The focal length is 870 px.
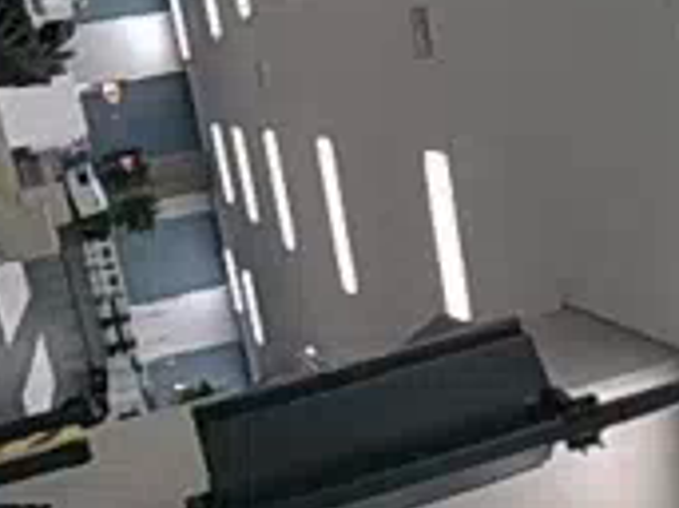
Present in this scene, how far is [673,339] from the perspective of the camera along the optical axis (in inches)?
107.50

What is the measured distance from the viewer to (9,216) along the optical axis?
6.495 metres

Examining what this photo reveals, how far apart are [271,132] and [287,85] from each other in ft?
3.725

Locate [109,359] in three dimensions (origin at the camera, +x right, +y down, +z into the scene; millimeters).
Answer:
(-3875, 1785, 14531)

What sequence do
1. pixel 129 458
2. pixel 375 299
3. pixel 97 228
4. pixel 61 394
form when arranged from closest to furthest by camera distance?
1. pixel 129 458
2. pixel 375 299
3. pixel 61 394
4. pixel 97 228

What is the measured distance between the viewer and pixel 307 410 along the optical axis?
5.554 ft

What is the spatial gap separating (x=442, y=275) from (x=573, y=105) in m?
1.804

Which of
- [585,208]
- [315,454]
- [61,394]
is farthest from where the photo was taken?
[61,394]

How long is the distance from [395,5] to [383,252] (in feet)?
5.783

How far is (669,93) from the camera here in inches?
98.99

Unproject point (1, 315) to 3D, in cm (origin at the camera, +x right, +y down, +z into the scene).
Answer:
(-255.5, 47.1, 654.7)

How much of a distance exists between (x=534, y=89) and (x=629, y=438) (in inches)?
54.36

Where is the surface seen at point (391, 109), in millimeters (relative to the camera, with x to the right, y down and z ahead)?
(299, -832, 5016)

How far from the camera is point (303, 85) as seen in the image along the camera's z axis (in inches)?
274.73

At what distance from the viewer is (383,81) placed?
5018 mm

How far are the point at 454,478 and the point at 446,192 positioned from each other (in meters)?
2.715

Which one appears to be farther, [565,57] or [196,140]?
[196,140]

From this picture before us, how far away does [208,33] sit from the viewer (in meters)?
11.458

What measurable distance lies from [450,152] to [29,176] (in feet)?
20.891

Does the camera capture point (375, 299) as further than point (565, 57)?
Yes

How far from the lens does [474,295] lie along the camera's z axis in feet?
14.149

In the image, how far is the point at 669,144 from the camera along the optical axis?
2563mm

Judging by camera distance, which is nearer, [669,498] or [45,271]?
[669,498]
